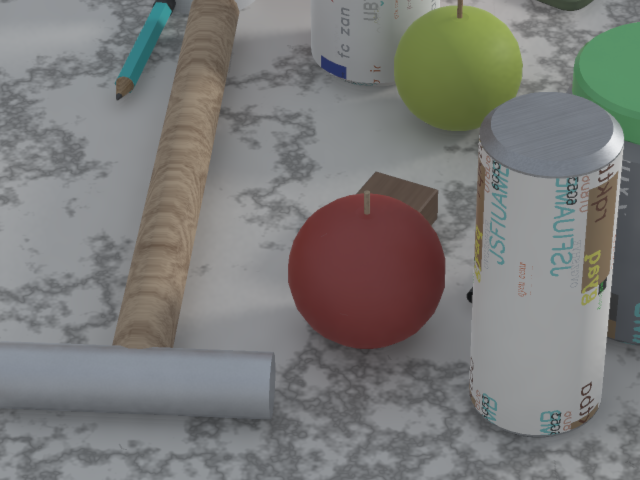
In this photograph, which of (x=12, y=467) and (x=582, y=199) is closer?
(x=582, y=199)

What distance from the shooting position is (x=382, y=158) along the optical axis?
40.53 inches

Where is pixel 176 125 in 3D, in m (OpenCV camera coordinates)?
(-0.065, -0.052, 1.008)

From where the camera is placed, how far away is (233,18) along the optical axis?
1.094m

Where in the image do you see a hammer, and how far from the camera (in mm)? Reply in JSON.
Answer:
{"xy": [158, 278], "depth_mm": 919}

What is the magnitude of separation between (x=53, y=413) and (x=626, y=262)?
0.782 feet

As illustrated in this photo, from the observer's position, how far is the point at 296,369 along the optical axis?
91.0 centimetres

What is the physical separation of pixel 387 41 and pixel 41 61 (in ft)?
0.578

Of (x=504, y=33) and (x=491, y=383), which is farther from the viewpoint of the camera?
(x=504, y=33)

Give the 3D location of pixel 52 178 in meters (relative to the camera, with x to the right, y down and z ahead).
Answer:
(-0.123, -0.028, 1.020)

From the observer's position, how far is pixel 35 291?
95.3 centimetres

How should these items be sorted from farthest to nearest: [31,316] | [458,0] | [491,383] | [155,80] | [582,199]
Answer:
[155,80] > [458,0] > [31,316] > [491,383] > [582,199]

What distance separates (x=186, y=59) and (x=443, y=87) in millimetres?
129

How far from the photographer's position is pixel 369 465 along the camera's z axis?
864 mm

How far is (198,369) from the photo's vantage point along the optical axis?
0.872 m

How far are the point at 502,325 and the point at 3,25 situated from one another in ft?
1.286

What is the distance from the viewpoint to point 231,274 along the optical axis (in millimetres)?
961

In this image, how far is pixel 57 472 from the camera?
0.863 meters
